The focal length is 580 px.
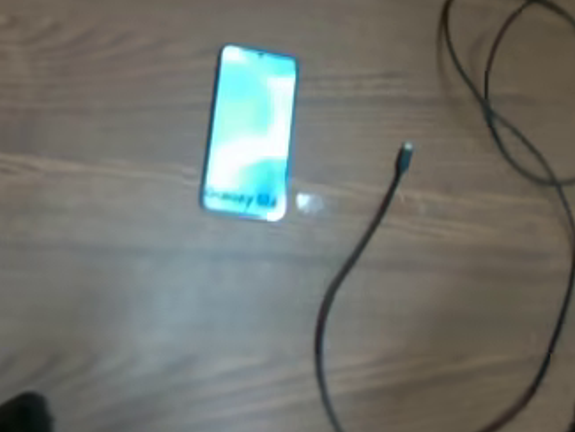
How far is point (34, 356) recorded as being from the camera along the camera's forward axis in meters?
0.45

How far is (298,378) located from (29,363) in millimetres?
220

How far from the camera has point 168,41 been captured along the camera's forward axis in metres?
0.53

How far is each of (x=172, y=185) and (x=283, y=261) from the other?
0.392 ft

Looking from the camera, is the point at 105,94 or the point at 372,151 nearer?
the point at 105,94

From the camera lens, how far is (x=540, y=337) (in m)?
0.58

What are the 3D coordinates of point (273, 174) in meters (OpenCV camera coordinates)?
(-0.013, -0.038, 0.525)

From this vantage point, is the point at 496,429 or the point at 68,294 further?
the point at 496,429

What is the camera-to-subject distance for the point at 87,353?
46.2 centimetres

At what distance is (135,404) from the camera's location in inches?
18.27

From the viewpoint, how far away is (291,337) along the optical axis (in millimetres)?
509

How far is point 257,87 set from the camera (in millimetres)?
536

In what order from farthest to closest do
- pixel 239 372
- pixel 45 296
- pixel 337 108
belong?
1. pixel 337 108
2. pixel 239 372
3. pixel 45 296

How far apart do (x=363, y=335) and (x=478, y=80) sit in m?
0.30

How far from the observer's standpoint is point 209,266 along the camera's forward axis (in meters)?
0.50

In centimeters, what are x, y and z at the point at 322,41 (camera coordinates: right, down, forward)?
(3.5, -17.3, 57.3)

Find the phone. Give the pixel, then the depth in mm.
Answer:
(252,131), 527 mm

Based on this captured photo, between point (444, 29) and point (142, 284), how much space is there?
41.1 centimetres
